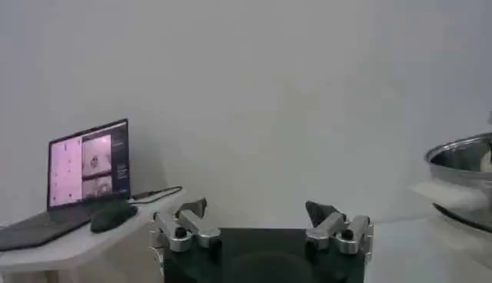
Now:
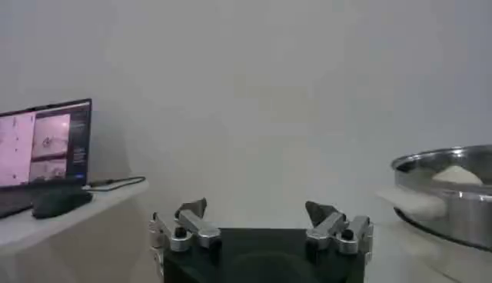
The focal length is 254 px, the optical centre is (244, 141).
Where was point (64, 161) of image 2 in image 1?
[109, 177]
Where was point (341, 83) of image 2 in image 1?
[365, 75]
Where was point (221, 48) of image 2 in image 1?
[240, 56]
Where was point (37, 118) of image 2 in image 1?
[83, 141]
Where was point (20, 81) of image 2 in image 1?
[66, 109]
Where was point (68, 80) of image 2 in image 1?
[105, 103]
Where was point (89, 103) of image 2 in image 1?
[126, 122]
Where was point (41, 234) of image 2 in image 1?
[100, 246]
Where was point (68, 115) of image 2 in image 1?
[108, 136]
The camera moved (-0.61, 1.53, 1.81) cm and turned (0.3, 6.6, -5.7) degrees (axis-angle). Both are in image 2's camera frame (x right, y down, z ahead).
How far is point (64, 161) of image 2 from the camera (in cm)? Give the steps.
In image 1: (109, 177)
Lens distortion: small
Without the rotation = (109, 177) rotated by (-0.3, -6.6, 5.7) degrees = (65, 165)
Parallax in y = 165 - 161 = 4 px, too small to triangulate
Depth ≈ 70.7 cm
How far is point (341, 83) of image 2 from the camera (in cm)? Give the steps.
In image 1: (365, 75)
Lens distortion: small
Without the rotation = (365, 75) rotated by (-0.3, -6.6, 5.7) degrees = (336, 90)
Parallax in y = 90 - 83 = 7 px, too small to triangulate
Depth ≈ 67.5 cm
